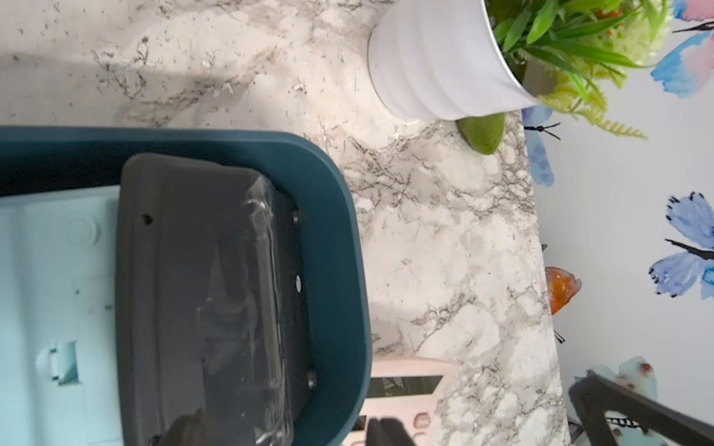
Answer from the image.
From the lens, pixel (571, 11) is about 10.4 inches away.
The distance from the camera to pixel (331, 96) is 12.9 inches.
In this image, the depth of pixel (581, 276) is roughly 23.5 inches.
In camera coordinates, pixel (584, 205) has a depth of 22.9 inches.
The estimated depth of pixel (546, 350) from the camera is 21.5 inches.
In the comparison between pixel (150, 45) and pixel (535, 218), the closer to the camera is pixel (150, 45).
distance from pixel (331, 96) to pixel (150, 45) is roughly 5.7 inches
